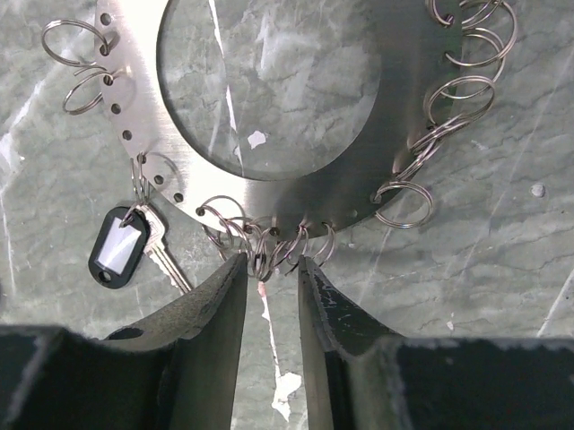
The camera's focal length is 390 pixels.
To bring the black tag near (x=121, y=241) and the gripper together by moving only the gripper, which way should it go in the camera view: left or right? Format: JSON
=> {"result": "left"}
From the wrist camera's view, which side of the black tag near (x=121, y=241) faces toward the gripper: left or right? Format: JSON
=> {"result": "right"}
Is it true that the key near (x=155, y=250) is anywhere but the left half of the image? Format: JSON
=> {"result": "no"}
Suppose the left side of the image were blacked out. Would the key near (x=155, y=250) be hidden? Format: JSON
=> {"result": "yes"}
